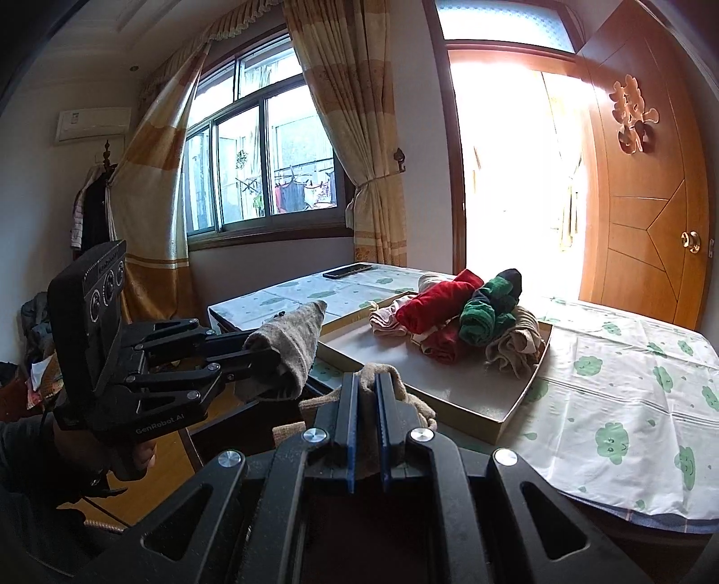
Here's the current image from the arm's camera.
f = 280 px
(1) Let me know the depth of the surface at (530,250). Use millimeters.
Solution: about 2360 millimeters
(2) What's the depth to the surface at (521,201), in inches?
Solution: about 88.5 inches
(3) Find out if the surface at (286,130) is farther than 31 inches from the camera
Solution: yes
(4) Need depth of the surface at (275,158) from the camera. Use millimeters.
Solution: about 1587 millimeters
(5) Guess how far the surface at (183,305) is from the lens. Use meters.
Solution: about 1.856 meters
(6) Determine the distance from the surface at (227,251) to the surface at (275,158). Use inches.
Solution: about 29.1 inches
